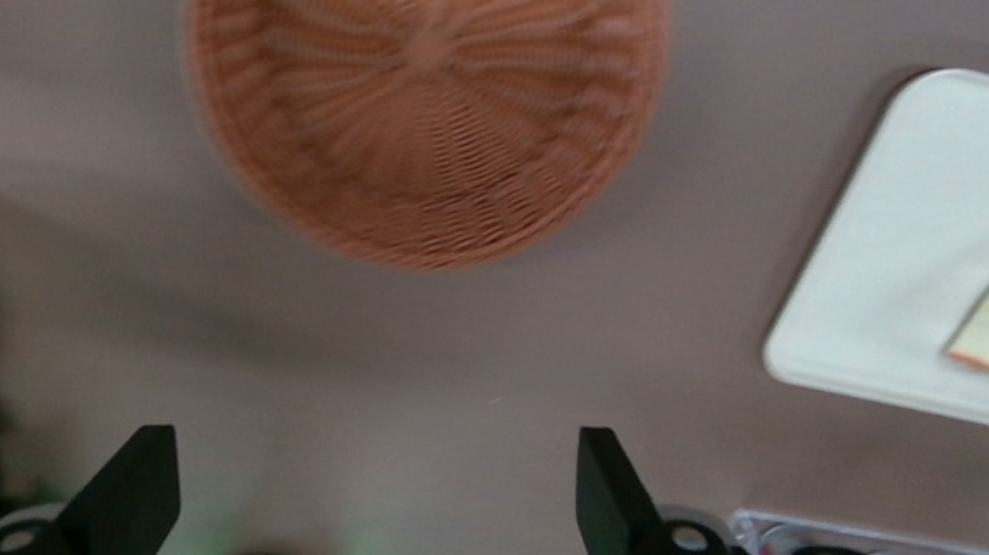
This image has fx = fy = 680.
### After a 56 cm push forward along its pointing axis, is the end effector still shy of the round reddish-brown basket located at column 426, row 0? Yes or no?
No.

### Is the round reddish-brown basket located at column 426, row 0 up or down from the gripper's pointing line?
Up.

